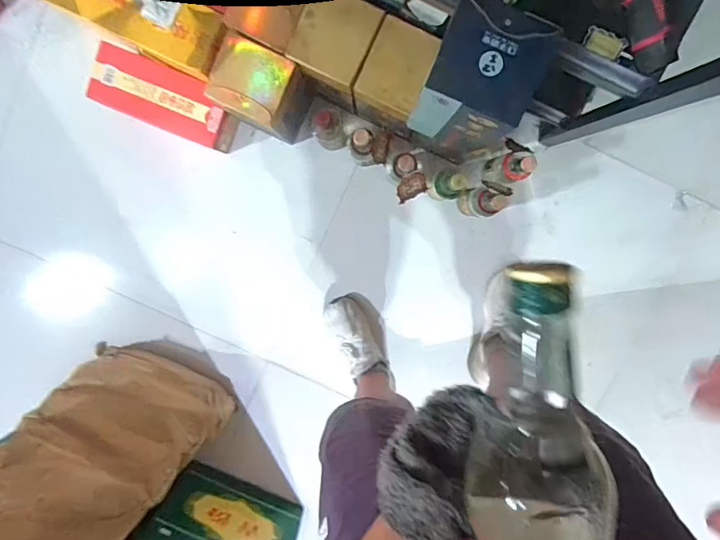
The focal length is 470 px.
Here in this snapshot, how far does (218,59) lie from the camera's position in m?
0.832

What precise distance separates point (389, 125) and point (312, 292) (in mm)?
439

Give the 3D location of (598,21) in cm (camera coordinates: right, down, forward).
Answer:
(34.1, -35.4, 67.5)

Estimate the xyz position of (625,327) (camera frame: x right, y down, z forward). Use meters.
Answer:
(0.660, 0.143, 1.174)

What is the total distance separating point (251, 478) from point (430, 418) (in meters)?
1.172

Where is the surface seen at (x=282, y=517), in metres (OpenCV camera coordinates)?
(-0.191, 0.611, 1.168)

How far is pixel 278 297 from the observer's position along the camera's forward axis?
3.905 feet

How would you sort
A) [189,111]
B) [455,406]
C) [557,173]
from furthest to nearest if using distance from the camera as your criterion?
[557,173]
[189,111]
[455,406]

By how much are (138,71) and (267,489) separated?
3.455ft

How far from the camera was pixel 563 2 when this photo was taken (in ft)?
2.194

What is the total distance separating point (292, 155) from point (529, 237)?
60.5cm

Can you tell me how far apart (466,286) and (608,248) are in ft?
1.137

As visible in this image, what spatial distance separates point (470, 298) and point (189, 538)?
2.738 ft

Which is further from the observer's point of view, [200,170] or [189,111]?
[200,170]

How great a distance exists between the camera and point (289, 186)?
1.136 meters

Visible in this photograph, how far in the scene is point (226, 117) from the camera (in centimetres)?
103.6

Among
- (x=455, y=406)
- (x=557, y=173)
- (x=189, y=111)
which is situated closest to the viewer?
(x=455, y=406)

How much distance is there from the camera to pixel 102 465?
92.9 centimetres

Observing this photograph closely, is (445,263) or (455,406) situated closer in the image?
(455,406)

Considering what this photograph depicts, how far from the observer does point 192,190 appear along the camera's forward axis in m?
1.164

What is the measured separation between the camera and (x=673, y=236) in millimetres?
1144

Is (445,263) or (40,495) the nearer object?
(40,495)

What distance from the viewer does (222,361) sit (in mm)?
1214
